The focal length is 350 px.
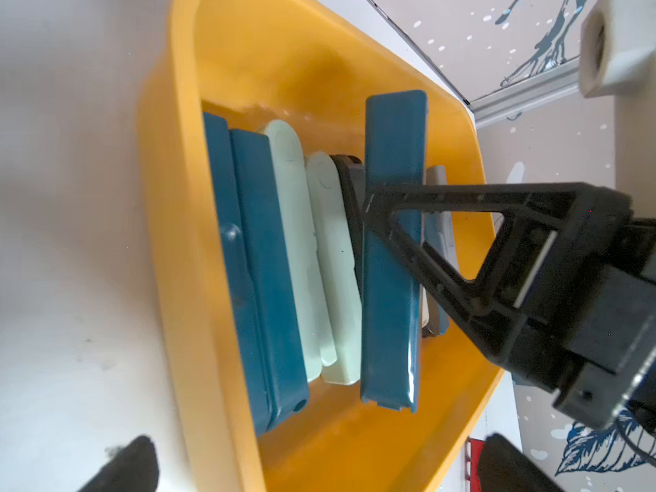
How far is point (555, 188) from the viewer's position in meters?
0.121

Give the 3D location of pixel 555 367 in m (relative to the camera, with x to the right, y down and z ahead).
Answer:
(0.077, 0.039, 0.120)

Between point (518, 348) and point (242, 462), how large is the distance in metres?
0.099

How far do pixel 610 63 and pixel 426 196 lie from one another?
75mm

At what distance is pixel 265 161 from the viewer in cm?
18.3

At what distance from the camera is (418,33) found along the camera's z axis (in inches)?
20.39

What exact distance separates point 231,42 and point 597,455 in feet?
2.503

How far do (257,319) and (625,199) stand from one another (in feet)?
0.472

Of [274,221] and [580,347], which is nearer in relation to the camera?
[580,347]

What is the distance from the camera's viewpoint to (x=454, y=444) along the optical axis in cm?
22.5

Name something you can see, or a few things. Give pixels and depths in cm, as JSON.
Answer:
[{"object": "teal pruning pliers", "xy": [385, 255], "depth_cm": 16.2}]

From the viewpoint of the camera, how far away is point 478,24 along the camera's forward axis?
0.522m

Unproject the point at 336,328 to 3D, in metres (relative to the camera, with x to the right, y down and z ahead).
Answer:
(0.005, 0.048, 0.217)

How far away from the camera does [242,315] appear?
0.156 metres

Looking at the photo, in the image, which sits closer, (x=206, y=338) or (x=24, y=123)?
(x=206, y=338)

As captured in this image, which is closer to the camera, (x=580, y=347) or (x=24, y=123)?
(x=580, y=347)

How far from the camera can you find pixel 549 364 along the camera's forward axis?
121mm

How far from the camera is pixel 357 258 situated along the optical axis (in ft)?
0.775
